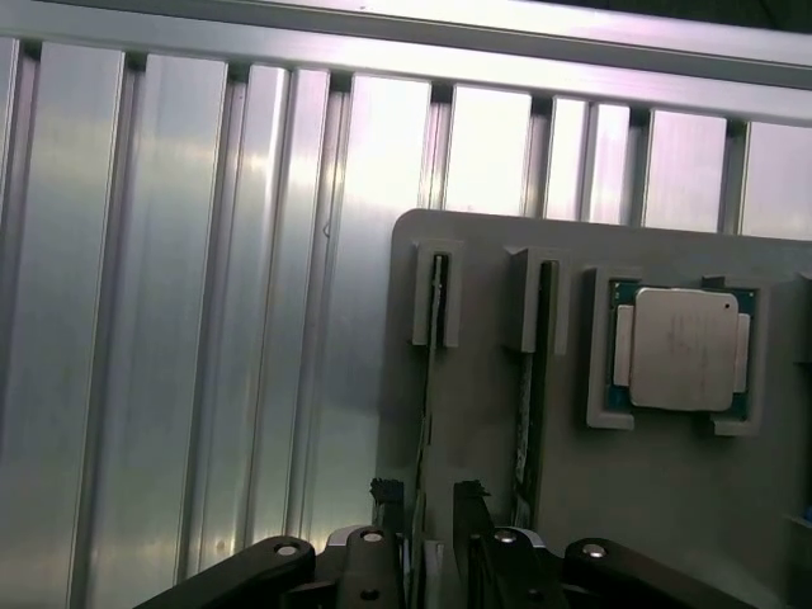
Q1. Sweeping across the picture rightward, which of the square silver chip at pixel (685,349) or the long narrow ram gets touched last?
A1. the square silver chip

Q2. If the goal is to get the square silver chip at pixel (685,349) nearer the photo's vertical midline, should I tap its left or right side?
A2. right

